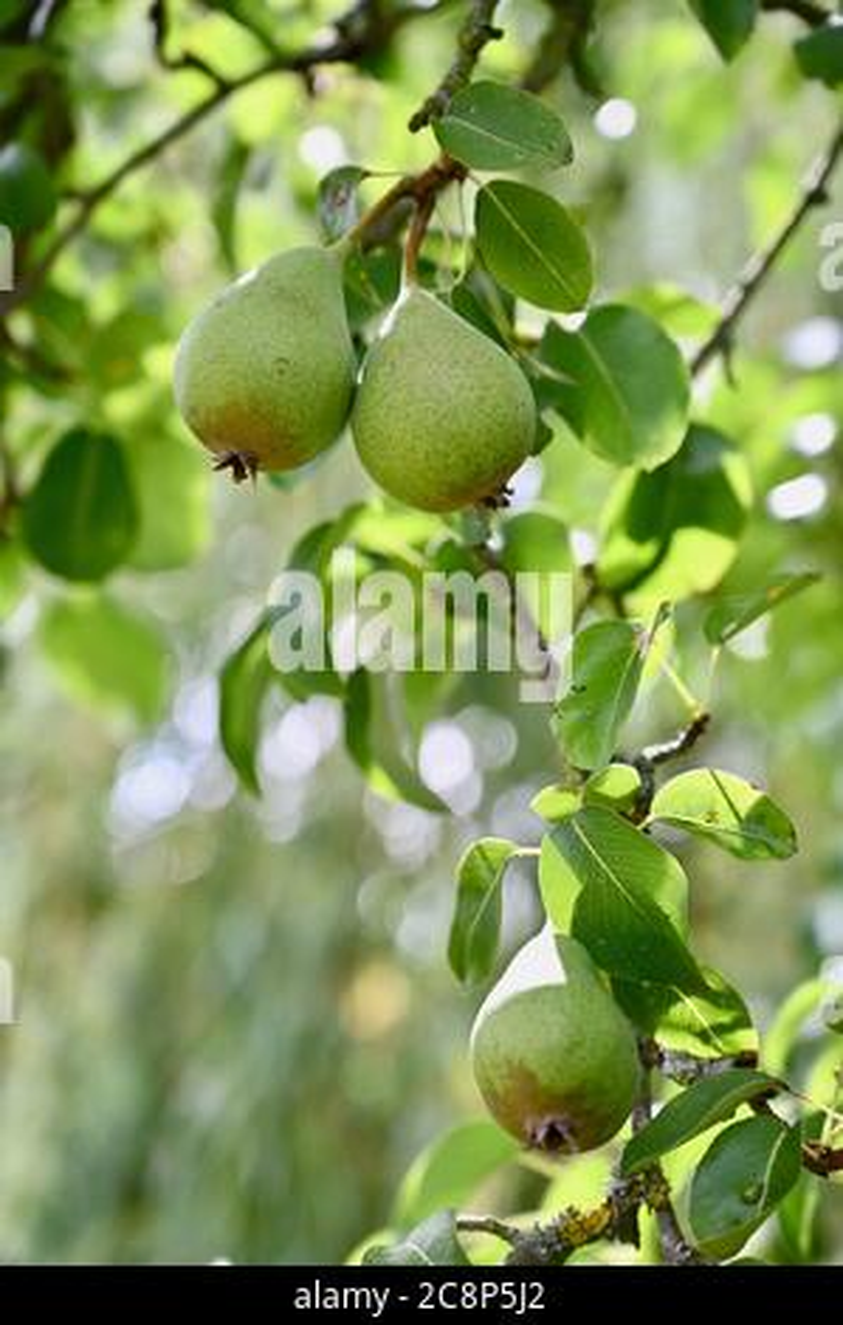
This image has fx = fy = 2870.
> Can you estimate how long the pear stem at (407,193) is? (Unit: centimeters)
4.4
> What's the grasp width for the green leaf at (618,897)? (Unit: centimeters)
3.7
> How wide do my fingers need to spread to hold the pear at (269,365)? (Unit: centimeters)
5.1
> Tell me the distance from the viewpoint to the pear stem at (407,193). (Unit: centimeters)
88.8
